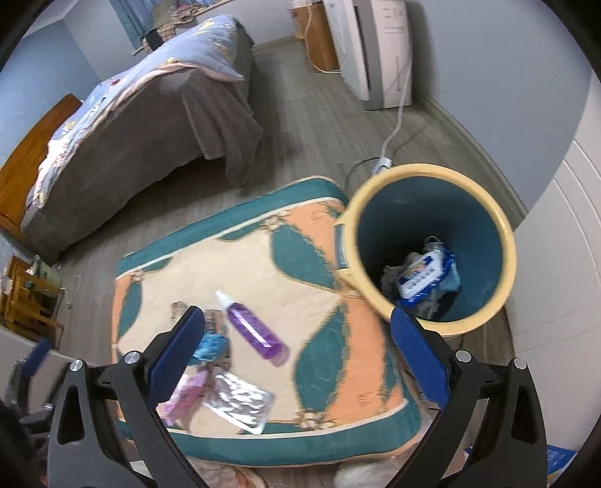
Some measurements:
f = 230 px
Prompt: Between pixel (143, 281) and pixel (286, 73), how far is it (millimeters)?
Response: 1602

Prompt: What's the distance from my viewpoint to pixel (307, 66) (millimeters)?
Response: 1297

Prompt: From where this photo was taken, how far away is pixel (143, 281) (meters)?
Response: 0.392

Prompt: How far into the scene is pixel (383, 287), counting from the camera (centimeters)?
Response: 44.8

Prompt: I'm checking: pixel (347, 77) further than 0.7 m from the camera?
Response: yes

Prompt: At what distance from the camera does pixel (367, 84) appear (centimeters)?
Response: 73.0

